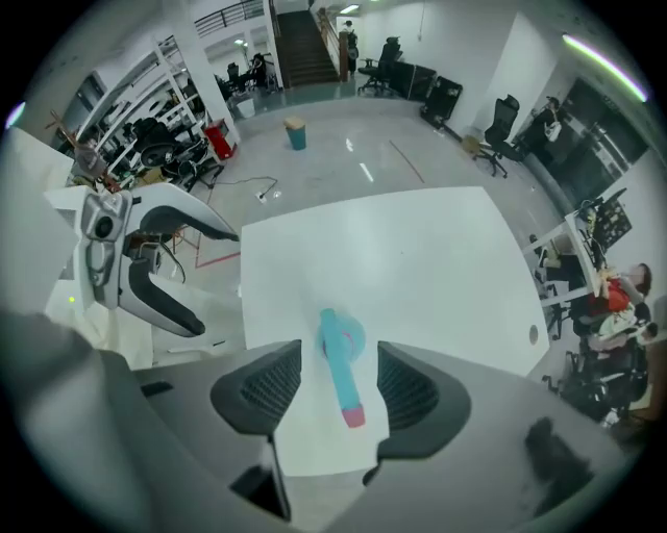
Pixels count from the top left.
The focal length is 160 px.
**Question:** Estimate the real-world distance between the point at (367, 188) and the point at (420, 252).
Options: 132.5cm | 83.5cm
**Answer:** 132.5cm

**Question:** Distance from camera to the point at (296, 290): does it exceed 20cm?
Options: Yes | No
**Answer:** Yes

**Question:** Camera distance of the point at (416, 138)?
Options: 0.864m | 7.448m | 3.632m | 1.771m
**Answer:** 1.771m

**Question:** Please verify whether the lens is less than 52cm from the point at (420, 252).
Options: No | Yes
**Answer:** Yes

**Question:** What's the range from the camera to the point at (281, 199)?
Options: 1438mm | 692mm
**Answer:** 1438mm

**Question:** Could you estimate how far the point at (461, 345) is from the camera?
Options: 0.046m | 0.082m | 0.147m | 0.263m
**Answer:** 0.263m

